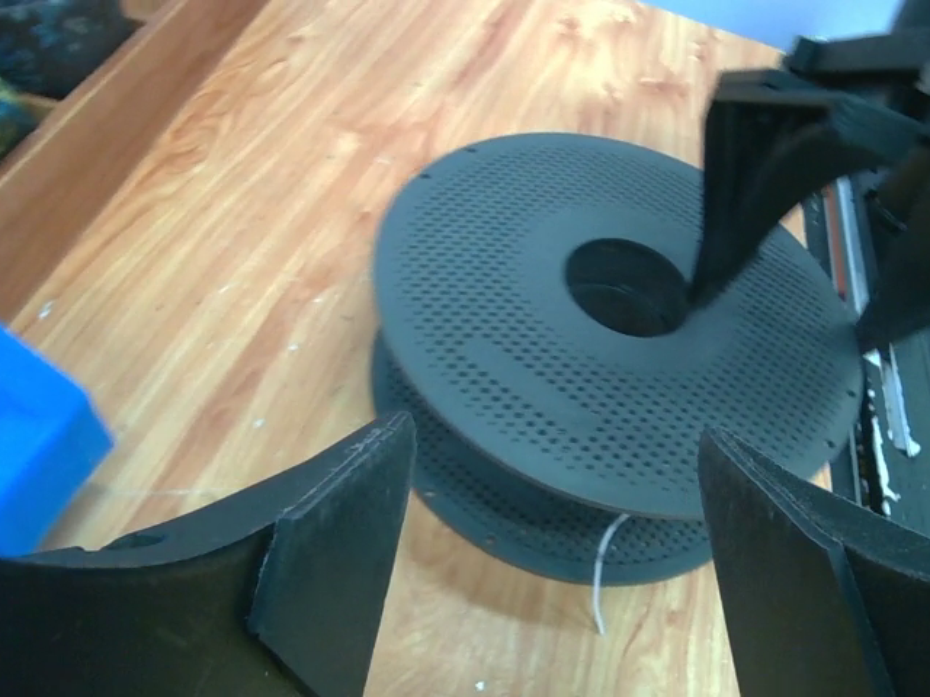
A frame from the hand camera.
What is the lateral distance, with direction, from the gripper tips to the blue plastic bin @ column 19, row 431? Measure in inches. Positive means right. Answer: -5.8
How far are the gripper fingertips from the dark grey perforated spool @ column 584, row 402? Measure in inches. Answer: 2.4
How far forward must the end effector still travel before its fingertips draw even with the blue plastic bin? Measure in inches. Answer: 0.3
